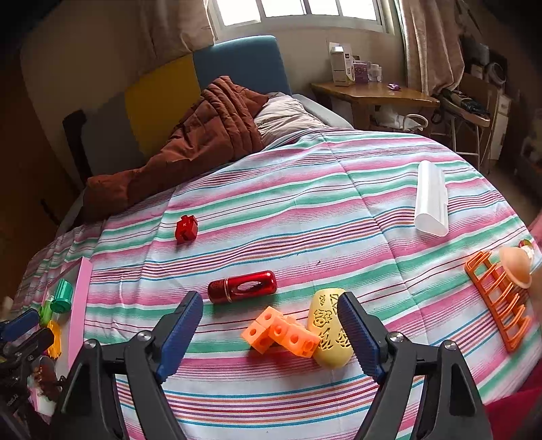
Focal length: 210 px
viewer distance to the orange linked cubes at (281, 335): 152 mm
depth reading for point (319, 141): 398 mm
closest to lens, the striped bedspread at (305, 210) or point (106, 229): the striped bedspread at (305, 210)
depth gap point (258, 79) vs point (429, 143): 341 mm
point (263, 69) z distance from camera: 672 mm
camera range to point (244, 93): 517 mm
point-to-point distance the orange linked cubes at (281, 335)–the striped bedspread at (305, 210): 177 mm
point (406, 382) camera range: 44 mm
